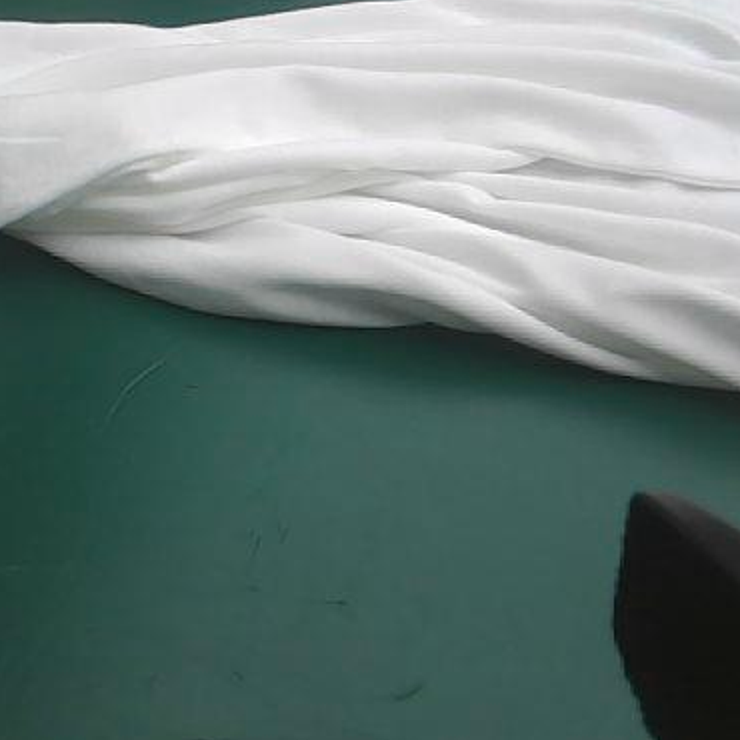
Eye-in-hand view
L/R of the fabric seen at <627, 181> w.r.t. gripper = right
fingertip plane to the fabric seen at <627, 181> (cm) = 21.3
